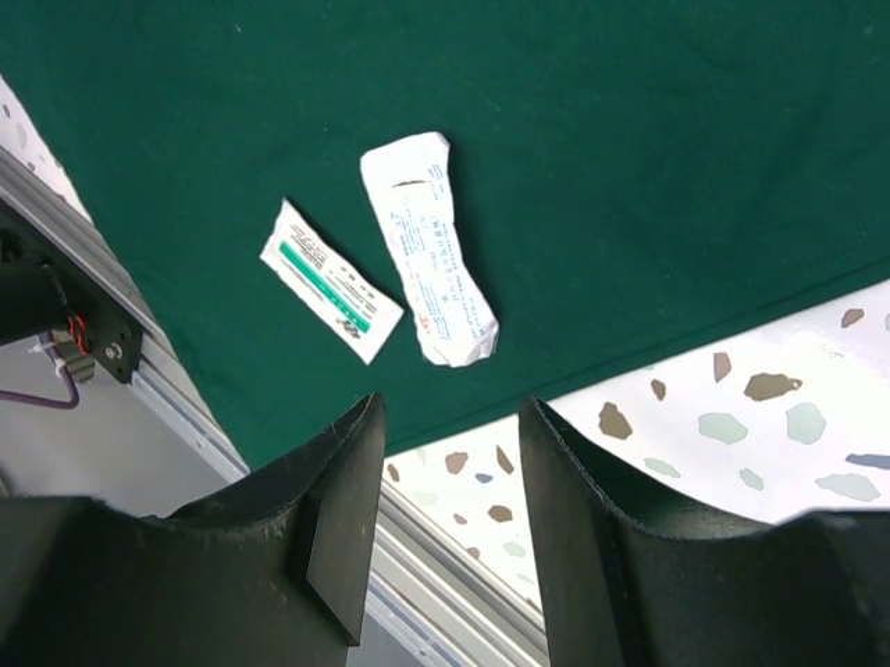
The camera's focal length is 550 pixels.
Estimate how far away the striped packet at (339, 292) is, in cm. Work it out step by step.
Physical span ≈ 9.3 cm
Edges: (274, 227), (387, 340)
Apparent span = √((387 − 274)² + (340 − 227)²) = 160 px
Distance from the camera = focal length × physical span / apparent span = 550 × 9.3 / 160 = 32.0 cm
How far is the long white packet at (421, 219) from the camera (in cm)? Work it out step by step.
Physical span ≈ 11.2 cm
Edges: (399, 140), (462, 365)
Apparent span = √((462 − 399)² + (365 − 140)²) = 234 px
Distance from the camera = focal length × physical span / apparent span = 550 × 11.2 / 234 = 26.3 cm
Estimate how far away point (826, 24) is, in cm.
17.0
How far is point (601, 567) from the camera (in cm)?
6.9
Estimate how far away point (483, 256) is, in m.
0.259
